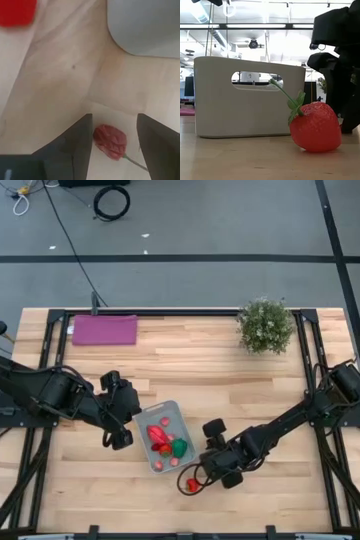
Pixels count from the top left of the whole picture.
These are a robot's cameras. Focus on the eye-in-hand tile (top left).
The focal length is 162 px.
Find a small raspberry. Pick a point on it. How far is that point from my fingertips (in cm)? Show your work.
Where the fingertips would meet: at (117, 118), depth ≈ 10.9 cm
Small raspberry: at (110, 141), depth ≈ 11.3 cm
Ahead = object depth − fingertip depth = 11.3 − 10.9 = 0.4 cm
Right of the fingertips ≈ -0.4 cm
Down from the fingertips ≈ 1.6 cm
Total distance = √(ahead² + right² + down²) = √(0.4² + (-0.4)² + 1.6²) = 1.7 cm
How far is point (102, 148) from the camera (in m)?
0.114
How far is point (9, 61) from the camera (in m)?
0.102
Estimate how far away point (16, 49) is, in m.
0.103
